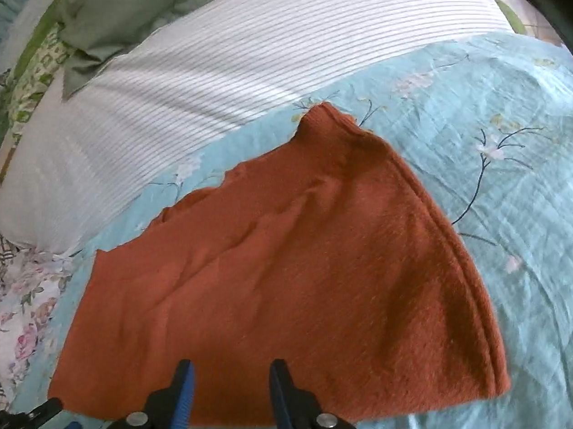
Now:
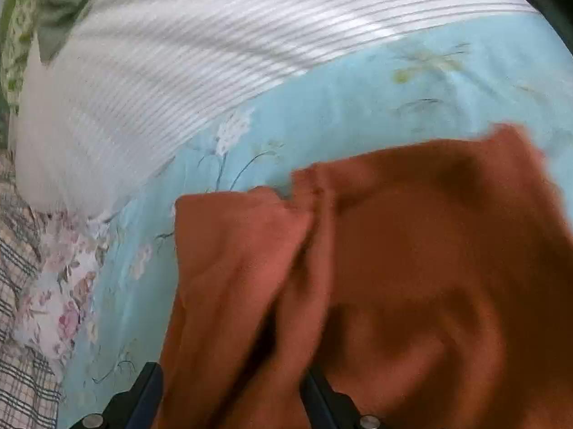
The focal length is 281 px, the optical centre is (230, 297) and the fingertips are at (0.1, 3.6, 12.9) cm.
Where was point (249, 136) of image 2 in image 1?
[199, 171]
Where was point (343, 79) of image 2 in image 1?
[262, 127]
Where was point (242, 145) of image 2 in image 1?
[193, 177]
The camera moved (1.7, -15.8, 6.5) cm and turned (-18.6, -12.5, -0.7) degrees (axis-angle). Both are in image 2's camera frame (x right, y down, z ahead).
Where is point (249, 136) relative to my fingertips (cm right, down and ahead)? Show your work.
Match in image 1: (199, 171)
Lens distortion: noticeable, but triangulation still works here
Without the rotation = (199, 171) rotated by (18.6, 12.5, 0.7) degrees = (264, 37)
Disparity in y = 37 - 136 = -99 px
Pixels from centre = 37 - 297 = -260 px
Depth = (focal length · move down - pixels from centre · move ahead) / disparity = (281 · (-15.8) - (-260) · 6.5) / (-99) = (-4439.8 - (-1690)) / (-99) = -2749.8 / (-99) = 27.8 cm
Right of the camera ≈ 2.1 cm
Down from the camera ≈ -18.2 cm
Offset = (right, down, depth) - fingertips = (2.1, -18.2, 27.8) - (0.1, 3.6, 12.9) = (2.0, -21.8, 14.9) cm
Would the fingertips close on that exact spot? no
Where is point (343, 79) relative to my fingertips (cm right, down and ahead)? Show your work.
Match in image 1: (262, 127)
Lens distortion: too large to triangulate
Depth by eye ≈ 18.5 cm
Right of the camera ≈ 10.5 cm
Down from the camera ≈ -20.3 cm
Offset = (right, down, depth) - fingertips = (10.5, -20.3, 18.5) - (0.1, 3.6, 12.9) = (10.4, -23.9, 5.6) cm
Would the fingertips close on that exact spot? no
